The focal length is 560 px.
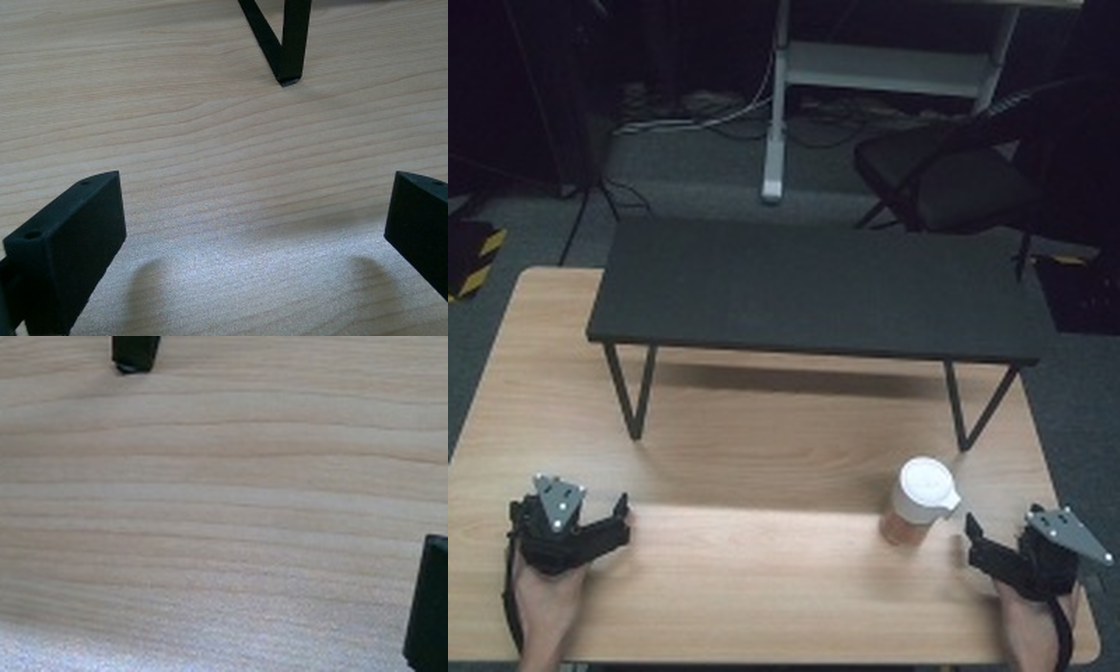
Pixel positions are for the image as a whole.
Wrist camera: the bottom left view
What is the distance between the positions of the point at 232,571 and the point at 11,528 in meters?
0.072

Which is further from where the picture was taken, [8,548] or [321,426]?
[321,426]

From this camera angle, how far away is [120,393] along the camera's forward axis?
0.748 ft

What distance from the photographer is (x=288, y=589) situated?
0.559ft

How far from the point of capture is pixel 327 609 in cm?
16.7

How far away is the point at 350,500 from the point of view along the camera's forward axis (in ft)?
0.655

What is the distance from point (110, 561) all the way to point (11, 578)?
31mm

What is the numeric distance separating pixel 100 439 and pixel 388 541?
0.347ft

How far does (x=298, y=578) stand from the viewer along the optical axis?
6.84 inches

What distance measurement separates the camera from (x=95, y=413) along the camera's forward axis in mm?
217

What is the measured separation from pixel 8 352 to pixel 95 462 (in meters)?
0.085

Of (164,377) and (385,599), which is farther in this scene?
(164,377)

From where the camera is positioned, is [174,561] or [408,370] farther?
[408,370]

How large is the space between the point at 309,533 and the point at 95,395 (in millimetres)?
103

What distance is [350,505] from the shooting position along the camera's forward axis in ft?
0.650

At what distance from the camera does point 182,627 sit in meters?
0.157

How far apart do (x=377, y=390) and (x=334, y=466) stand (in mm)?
55

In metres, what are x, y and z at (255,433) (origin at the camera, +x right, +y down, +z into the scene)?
(0.011, -0.027, 0.220)

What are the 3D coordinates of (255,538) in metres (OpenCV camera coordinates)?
(0.009, 0.011, 0.183)

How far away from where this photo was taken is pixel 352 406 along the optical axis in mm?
239

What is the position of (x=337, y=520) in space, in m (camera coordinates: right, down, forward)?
(0.036, 0.006, 0.192)
